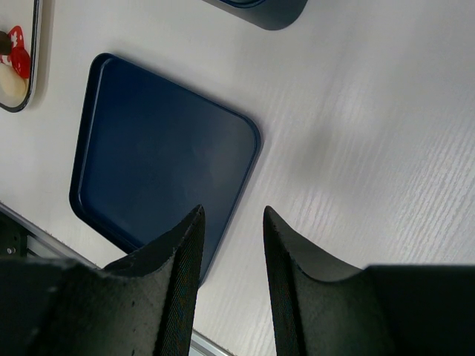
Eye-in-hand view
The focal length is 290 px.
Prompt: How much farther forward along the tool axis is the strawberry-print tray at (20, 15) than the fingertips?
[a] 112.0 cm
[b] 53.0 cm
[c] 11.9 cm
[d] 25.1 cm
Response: d

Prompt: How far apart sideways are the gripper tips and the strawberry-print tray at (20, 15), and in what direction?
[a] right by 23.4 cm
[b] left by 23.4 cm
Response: b

